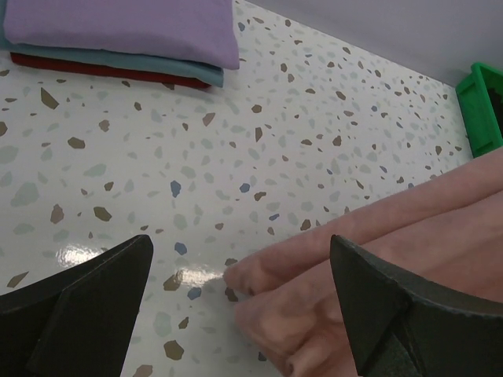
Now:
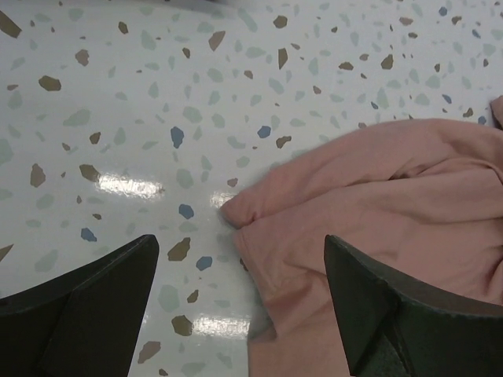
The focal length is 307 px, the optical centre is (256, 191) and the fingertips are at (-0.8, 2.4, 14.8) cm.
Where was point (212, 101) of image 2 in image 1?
[204, 163]
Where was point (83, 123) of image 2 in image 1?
[100, 174]
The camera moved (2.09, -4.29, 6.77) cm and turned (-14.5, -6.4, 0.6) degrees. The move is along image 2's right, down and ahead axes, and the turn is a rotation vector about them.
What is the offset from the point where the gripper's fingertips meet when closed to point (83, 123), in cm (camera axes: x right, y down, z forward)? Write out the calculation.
Match in image 1: (100, 174)
Lens distortion: small
With the camera's turn undone = (100, 174) rotated by (14.5, 6.4, -0.6) degrees = (135, 98)
Parallax in x = 135 − 83 = 52 px
Pixels from centre = 135 − 256 = -121 px
Depth = (focal length × move right − pixels from centre × move ahead) / parallax = (307 × 2.09 − (-121) × 6.77) / 52 = (641.63 − (-819.17)) / 52 = 1460.8 / 52 = 28.1 cm
Right of the camera ≈ -16.0 cm
Down from the camera ≈ -6.2 cm
From the fingertips = (right, down, depth) − fingertips = (-16.0, -6.2, 28.1) − (-0.8, 2.4, 14.8) = (-15.2, -8.6, 13.3) cm
Would closing now pinch that exact spot? no
